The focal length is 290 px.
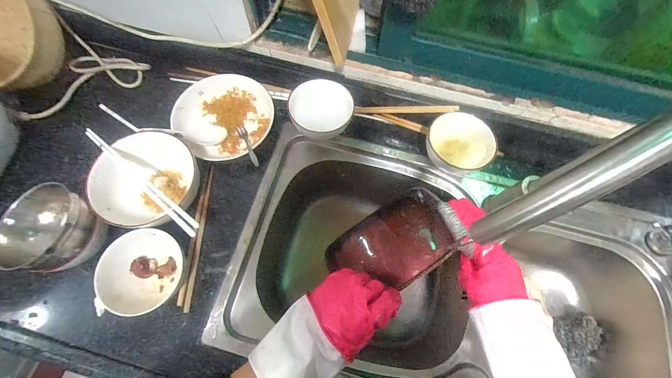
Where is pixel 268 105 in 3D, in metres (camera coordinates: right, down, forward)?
(-0.120, -0.150, 0.515)

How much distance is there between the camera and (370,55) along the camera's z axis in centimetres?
47.9

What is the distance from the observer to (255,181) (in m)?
0.50

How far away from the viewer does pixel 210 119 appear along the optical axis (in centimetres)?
53.7

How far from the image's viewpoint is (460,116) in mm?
477

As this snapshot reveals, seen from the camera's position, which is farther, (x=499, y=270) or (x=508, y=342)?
(x=499, y=270)

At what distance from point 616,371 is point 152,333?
778 mm

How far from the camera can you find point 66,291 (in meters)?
0.44

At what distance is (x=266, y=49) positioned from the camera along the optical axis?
50.7 cm

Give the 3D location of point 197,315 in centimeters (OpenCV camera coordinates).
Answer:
(-20.3, 18.4, 42.2)

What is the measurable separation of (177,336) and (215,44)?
1.546 ft

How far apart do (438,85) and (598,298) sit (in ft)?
1.70

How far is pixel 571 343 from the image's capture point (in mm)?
550

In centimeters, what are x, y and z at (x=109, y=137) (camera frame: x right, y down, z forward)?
(-39.4, -9.0, 50.2)

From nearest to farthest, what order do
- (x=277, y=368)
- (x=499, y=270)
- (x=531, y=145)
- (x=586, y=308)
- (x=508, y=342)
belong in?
1. (x=277, y=368)
2. (x=508, y=342)
3. (x=499, y=270)
4. (x=531, y=145)
5. (x=586, y=308)

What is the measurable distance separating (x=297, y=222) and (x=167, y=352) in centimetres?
30.6

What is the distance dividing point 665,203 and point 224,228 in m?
0.76

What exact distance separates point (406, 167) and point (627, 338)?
0.50m

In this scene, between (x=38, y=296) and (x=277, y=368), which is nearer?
(x=277, y=368)

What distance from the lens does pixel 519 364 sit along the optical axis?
314 mm

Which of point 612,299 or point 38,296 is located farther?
point 612,299

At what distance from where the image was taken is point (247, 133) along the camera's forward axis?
526 mm

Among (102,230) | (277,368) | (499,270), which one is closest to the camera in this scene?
(277,368)
